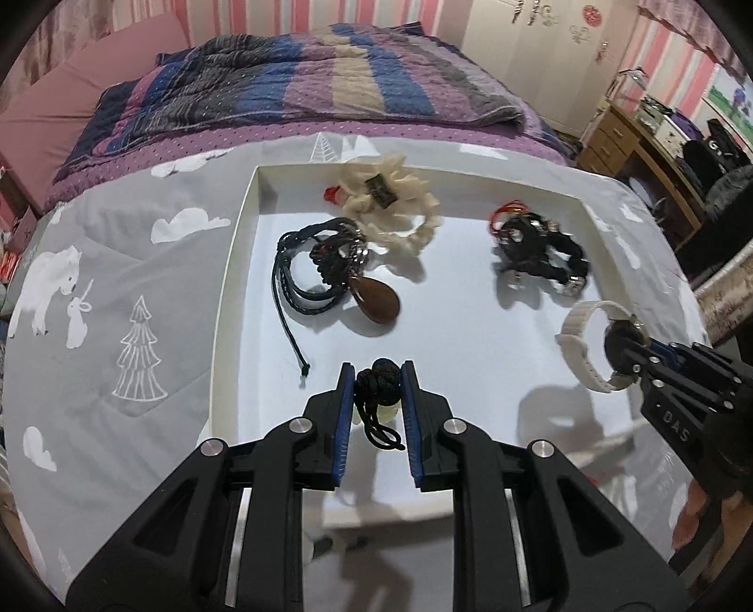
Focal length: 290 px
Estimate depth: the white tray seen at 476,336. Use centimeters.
Its depth is about 19.3 cm.
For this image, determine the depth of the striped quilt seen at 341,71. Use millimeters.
Close to 892 mm.
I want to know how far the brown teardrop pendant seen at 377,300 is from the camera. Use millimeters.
About 178 mm.
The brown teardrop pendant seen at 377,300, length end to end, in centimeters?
3.7 cm, roughly.
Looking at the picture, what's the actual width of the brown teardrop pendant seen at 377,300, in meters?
Roughly 0.022 m.
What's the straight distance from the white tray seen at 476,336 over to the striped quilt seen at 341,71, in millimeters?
That's roughly 1191 mm.
